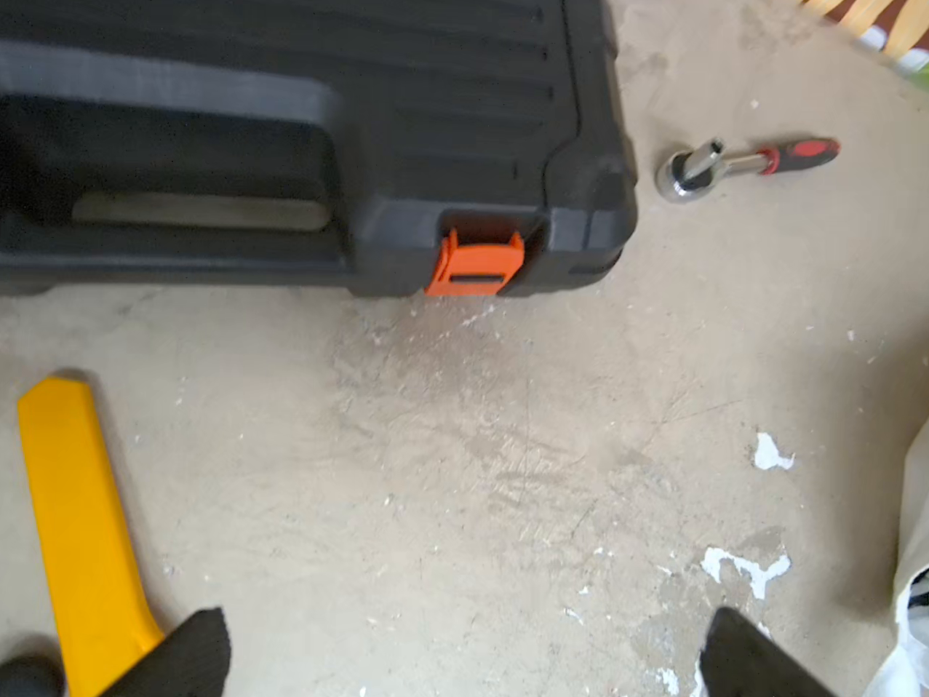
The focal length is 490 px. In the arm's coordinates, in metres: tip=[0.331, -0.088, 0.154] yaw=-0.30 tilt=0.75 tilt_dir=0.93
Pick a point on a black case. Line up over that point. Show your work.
Black case: pixel (385, 78)
Going straight down, the gripper lands at: (381, 551)
Offset right in the image ≈ -0.014 m
Offset up in the image ≈ 0.164 m
Image right, in the arm's axes = (cos(yaw), sin(yaw)) = (cos(-0.30), sin(-0.30)) = (0.955, -0.296)
Image up, in the arm's axes = (-sin(yaw), cos(yaw)) = (0.296, 0.955)
Move = offset right × image right + offset up × image up = -0.014 × (0.955, -0.296) + 0.164 × (0.296, 0.955) = (0.035, 0.161) m
New position = tip + move = (0.331, -0.088) + (0.035, 0.161) = (0.366, 0.073) m
Distance to move = √(0.035² + 0.161²) = 0.165 m
Lined up already (within 0.02 m)? 0.165 ≥ 0.02, so no
